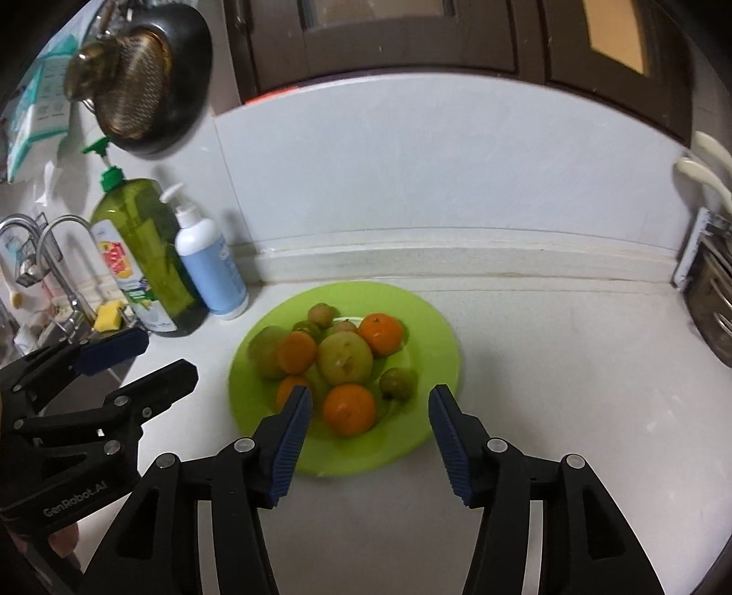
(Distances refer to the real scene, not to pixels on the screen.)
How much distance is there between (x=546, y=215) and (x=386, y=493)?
1.149 feet

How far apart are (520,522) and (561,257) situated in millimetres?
367

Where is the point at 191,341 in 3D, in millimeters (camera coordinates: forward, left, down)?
(326, 240, 36)

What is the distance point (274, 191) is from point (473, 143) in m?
0.239

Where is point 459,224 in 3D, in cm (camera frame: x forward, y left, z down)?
(32.0, -10.9, -11.0)

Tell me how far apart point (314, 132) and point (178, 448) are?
362 millimetres

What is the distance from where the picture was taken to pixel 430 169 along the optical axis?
10.91 inches

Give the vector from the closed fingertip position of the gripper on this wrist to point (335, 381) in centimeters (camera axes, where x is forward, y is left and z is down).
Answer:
(8.9, 2.8, 1.6)

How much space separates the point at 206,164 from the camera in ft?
0.920

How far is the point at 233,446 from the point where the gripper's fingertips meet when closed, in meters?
0.071

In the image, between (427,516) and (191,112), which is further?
(191,112)

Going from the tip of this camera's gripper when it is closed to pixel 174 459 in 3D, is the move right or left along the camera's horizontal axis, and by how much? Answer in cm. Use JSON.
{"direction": "left", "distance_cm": 6.1}

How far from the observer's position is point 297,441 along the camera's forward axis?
0.093 metres

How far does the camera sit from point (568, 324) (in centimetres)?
27.1

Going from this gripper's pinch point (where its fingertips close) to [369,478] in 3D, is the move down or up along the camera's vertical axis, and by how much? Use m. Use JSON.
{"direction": "down", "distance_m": 0.089}

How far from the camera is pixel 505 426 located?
0.204m

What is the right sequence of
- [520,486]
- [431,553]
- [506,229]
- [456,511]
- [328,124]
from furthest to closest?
[506,229] → [328,124] → [456,511] → [431,553] → [520,486]

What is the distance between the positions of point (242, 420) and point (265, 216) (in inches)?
9.92

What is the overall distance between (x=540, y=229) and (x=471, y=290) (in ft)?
0.418

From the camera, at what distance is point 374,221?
331 mm

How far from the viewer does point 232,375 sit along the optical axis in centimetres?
25.2

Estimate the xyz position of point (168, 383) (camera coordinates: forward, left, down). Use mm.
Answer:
(105, 95, 32)

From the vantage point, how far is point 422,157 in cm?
26.8

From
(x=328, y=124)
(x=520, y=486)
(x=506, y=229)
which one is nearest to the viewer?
(x=520, y=486)

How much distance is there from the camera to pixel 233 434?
22.6cm

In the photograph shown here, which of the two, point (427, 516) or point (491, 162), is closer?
point (427, 516)
